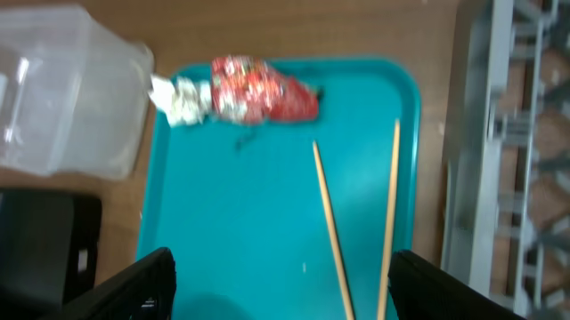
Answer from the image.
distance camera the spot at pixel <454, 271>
Roughly 7 in.

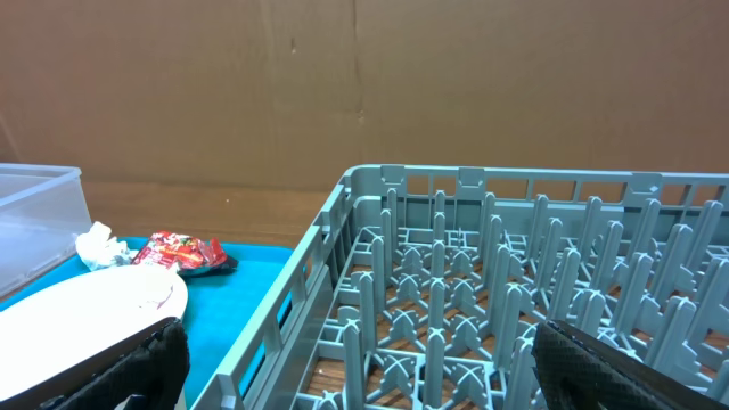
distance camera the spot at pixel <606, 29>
Roughly 19 in.

